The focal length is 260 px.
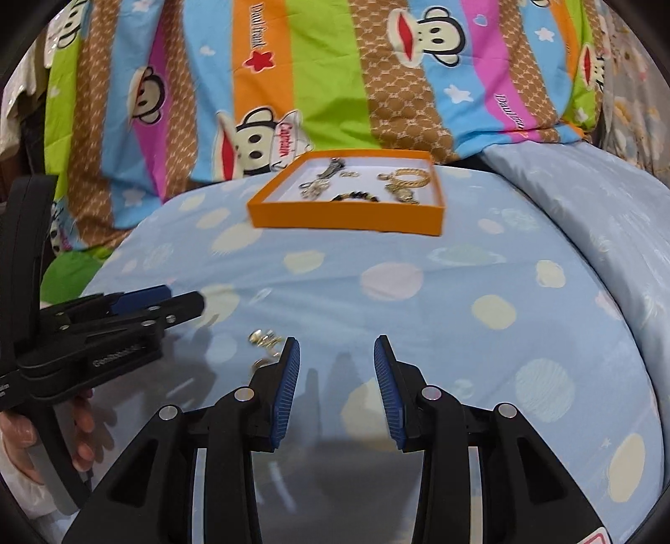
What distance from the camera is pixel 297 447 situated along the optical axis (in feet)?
0.385

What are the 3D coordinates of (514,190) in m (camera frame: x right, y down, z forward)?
(0.266, -0.136, 0.304)

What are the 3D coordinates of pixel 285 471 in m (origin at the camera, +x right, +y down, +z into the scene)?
(-0.027, 0.099, 0.107)

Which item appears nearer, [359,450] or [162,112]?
[359,450]

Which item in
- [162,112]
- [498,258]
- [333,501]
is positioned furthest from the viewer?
[162,112]

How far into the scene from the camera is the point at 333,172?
386 mm

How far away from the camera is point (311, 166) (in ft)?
1.361

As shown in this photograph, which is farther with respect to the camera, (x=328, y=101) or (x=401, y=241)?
(x=328, y=101)

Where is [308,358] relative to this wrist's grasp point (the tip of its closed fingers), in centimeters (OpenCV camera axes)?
(-1.9, 1.2, 2.9)

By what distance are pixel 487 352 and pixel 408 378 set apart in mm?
91

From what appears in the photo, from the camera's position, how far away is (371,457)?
0.110 m

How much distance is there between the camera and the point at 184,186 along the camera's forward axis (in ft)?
1.604

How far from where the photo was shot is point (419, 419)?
67mm

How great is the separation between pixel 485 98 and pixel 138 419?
750 mm

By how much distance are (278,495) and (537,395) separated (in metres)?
0.158

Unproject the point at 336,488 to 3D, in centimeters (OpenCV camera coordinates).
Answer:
(0.0, 10.3, 9.9)

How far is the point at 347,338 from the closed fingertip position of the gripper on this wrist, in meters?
0.038

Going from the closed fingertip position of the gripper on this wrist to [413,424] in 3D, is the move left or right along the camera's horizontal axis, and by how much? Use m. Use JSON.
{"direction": "right", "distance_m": 0.021}

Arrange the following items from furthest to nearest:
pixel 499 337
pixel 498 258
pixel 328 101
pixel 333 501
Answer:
pixel 328 101, pixel 498 258, pixel 499 337, pixel 333 501

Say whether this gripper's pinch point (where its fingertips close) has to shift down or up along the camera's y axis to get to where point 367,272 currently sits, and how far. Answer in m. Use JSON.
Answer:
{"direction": "up", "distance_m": 0.044}

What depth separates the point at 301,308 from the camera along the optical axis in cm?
19.0

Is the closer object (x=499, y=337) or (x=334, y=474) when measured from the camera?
(x=334, y=474)

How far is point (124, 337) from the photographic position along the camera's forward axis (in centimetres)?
8.9

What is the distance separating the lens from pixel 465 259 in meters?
0.208

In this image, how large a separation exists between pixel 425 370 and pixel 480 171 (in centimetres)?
37.9

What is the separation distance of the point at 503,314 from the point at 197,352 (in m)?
0.227

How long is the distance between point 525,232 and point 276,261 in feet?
0.873
